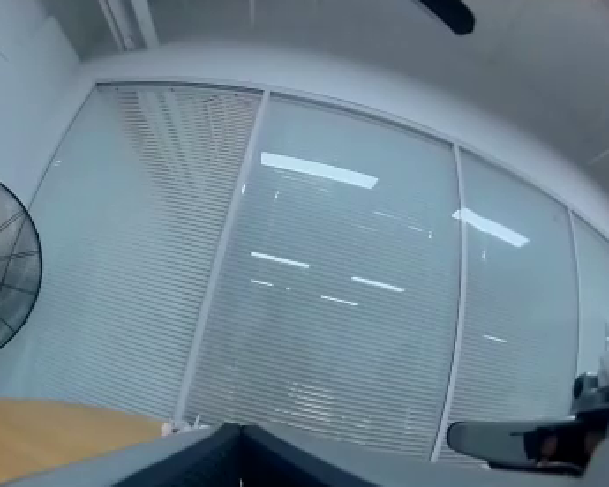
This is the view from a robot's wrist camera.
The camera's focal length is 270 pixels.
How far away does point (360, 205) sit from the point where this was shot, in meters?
1.283m.
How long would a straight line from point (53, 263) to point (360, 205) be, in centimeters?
146.6cm.
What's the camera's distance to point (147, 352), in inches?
33.5in.
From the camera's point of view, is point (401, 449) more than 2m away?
No.
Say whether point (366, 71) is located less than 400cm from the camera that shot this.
Yes.
